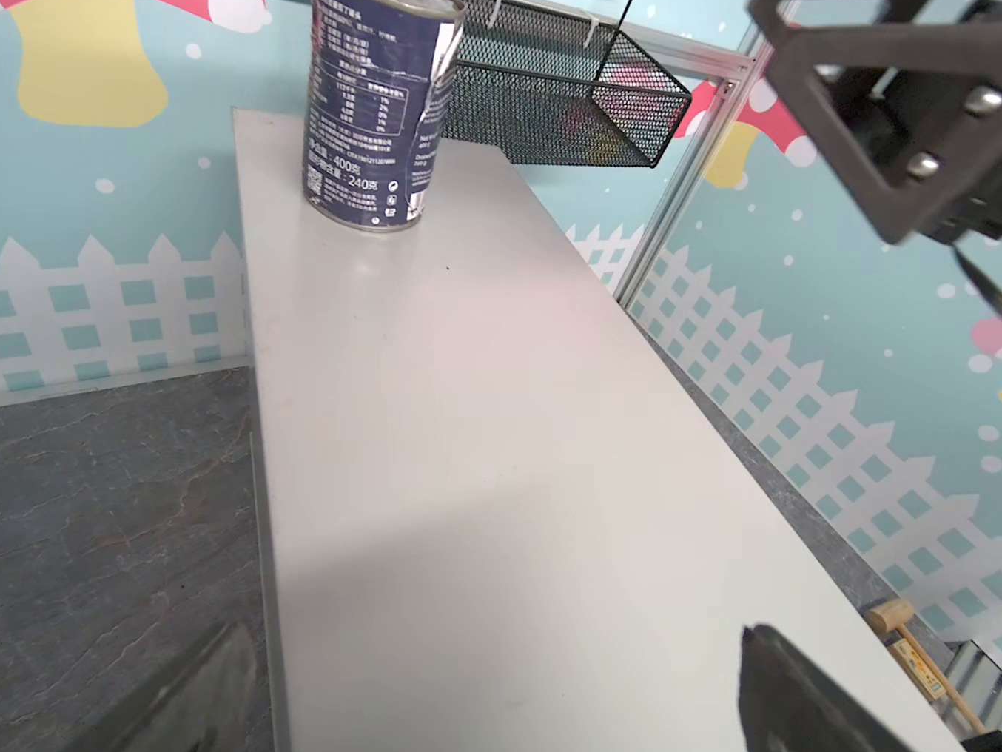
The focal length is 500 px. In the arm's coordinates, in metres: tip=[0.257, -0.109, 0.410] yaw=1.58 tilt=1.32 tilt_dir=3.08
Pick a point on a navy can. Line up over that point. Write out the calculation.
Navy can: pixel (385, 18)
Spot straight below the gripper: (431, 745)
Error right in the picture ≈ -0.058 m
Error up in the picture ≈ 0.225 m
Picture right, in the arm's axes = (cos(yaw), sin(yaw)) = (cos(1.58), sin(1.58)) = (-0.009, 1.000)
Picture up, in the arm's axes = (-sin(yaw), cos(yaw)) = (-1.000, -0.009)
Move = error right · picture right + error up · picture up = -0.058 · (-0.009, 1.000) + 0.225 · (-1.000, -0.009) = (-0.224, -0.060) m
Goal = tip + move = (0.257, -0.109) + (-0.224, -0.060) = (0.033, -0.169) m
Length of the move = √((-0.224)² + (-0.060)²) = 0.232 m
Lined up before the move (within 0.02 m)? 0.232 ≥ 0.02, so no
